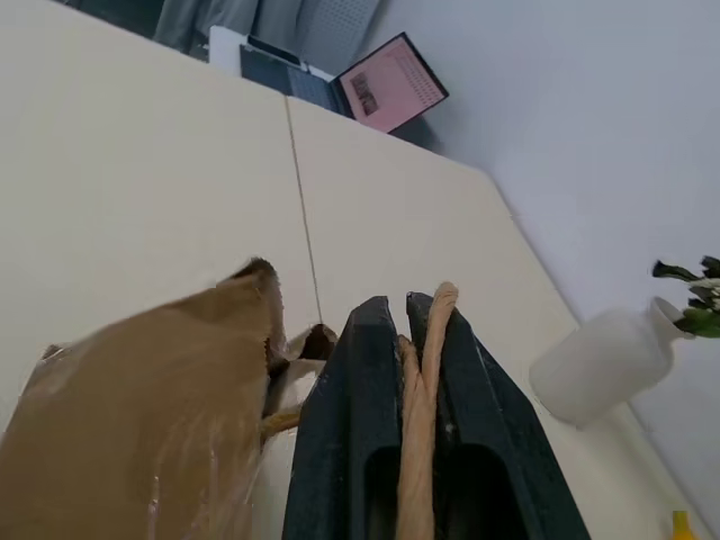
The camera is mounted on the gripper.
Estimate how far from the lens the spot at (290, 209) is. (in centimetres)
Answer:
46.1 centimetres
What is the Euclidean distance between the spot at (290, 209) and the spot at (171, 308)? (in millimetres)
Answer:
318 millimetres
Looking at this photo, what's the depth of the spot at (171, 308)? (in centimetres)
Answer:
15.2 centimetres
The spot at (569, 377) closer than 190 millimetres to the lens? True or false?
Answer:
false
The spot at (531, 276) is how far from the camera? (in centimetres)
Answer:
65.4 centimetres
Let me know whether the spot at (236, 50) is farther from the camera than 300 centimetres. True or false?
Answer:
false
